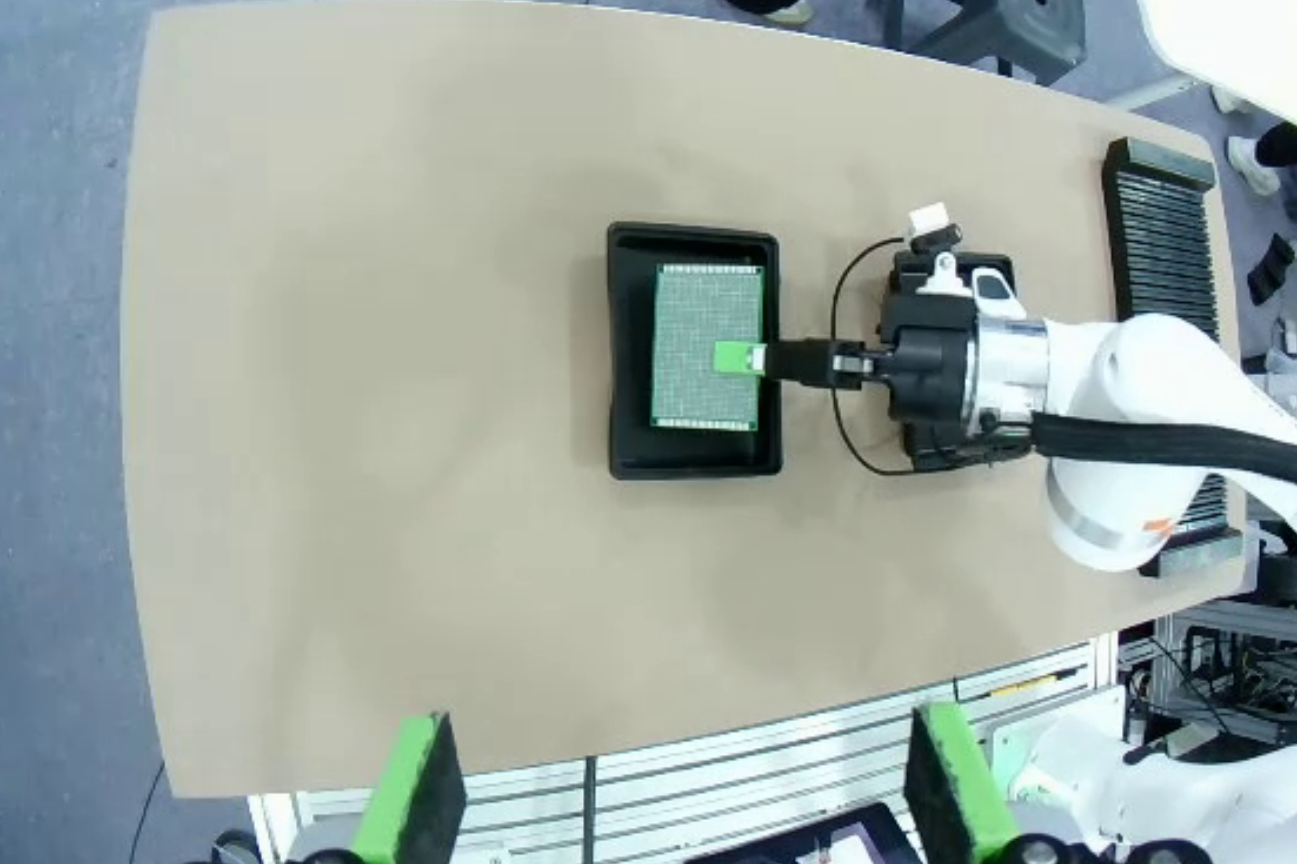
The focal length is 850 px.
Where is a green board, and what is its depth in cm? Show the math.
Pixel: (712, 302)
Opposite edges: (704, 429), (711, 264)
Span in the image = √((711 − 704)² + (429 − 264)²) = 165 px
Actual span ≈ 12.0 cm
Distance from the camera = focal length × actual span ÷ span in the image = 850 × 12.0 ÷ 165 = 61.8 cm
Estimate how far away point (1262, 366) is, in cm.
220.8
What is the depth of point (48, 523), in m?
1.175
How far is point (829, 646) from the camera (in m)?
0.712
